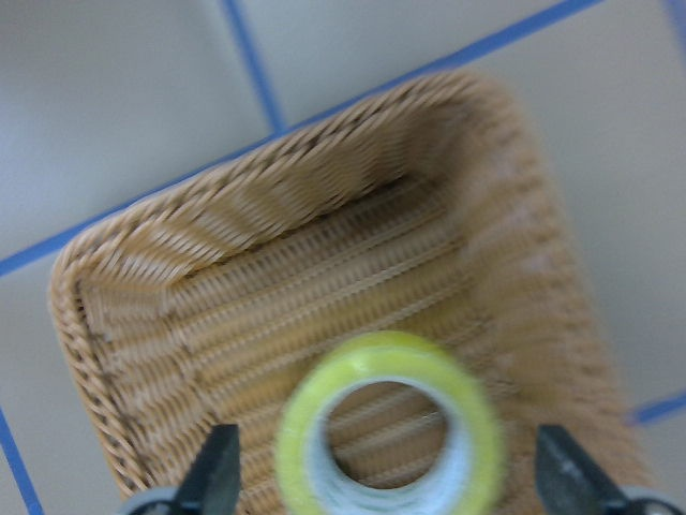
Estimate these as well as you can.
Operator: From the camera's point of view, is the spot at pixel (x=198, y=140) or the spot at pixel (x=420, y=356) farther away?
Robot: The spot at pixel (x=198, y=140).
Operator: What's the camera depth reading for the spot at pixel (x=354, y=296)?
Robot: Approximately 33.2 centimetres.
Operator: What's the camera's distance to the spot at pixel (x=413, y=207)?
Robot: Approximately 33.4 centimetres.
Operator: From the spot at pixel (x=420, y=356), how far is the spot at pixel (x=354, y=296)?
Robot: Approximately 7.5 centimetres.
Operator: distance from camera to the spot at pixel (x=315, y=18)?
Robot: Approximately 34.6 centimetres.
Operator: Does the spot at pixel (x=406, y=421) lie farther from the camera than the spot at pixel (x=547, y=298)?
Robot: Yes.
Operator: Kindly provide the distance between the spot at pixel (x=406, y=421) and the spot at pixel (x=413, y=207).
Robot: Approximately 14.3 centimetres.
